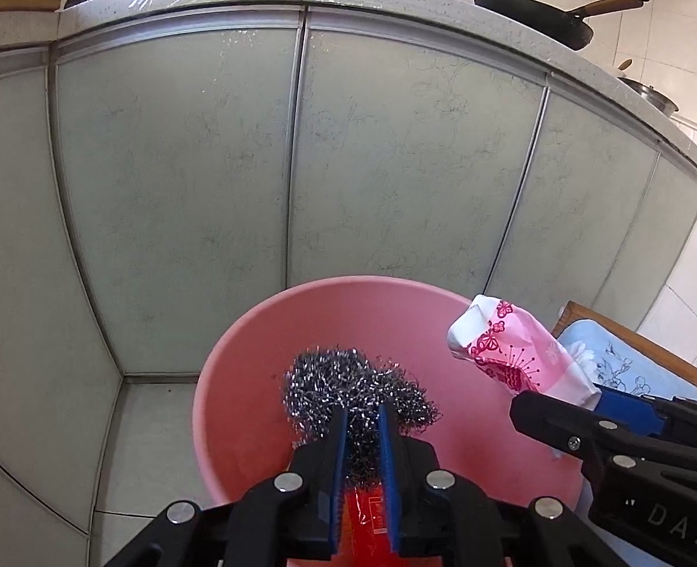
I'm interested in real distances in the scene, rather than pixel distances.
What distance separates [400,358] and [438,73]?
1.345 feet

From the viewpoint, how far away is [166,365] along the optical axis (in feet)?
2.136

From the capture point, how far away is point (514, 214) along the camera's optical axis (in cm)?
59.4

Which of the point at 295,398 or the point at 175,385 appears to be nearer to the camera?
the point at 295,398

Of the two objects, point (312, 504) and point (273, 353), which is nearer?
point (312, 504)

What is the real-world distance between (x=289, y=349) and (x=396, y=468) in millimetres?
179

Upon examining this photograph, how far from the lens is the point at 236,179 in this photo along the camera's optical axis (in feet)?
1.579

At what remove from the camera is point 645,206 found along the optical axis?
62.2 centimetres

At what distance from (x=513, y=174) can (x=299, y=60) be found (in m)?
0.395

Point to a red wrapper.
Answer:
(375, 544)

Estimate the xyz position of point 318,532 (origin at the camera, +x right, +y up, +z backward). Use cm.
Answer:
(-0.7, -5.3, -6.2)

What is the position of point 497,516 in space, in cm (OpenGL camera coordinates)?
(3.2, -4.9, -5.8)

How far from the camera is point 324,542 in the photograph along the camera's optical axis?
0.196ft

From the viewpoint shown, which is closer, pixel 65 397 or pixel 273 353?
pixel 273 353

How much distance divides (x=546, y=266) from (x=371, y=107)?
0.502 meters

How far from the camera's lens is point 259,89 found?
413 mm

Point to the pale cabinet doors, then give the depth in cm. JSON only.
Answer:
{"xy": [184, 197], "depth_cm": 47.7}

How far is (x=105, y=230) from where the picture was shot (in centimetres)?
46.8

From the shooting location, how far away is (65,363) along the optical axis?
1.390 feet
